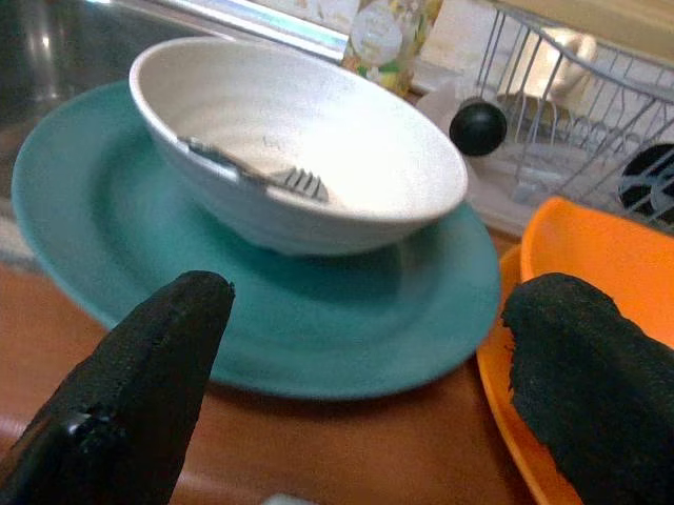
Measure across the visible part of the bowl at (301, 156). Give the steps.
Real size ≈ 13.1 cm
Opposite edges: (132, 93), (448, 212)
Apparent size = √((448 − 132)² + (212 − 93)²) = 338 px
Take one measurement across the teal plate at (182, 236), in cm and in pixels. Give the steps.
Real size ≈ 19.5 cm
Opposite edges: (13, 176), (479, 342)
Apparent size = √((479 − 13)² + (342 − 176)²) = 495 px
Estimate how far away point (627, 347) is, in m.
0.068
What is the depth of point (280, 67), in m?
0.255
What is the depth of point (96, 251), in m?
0.162
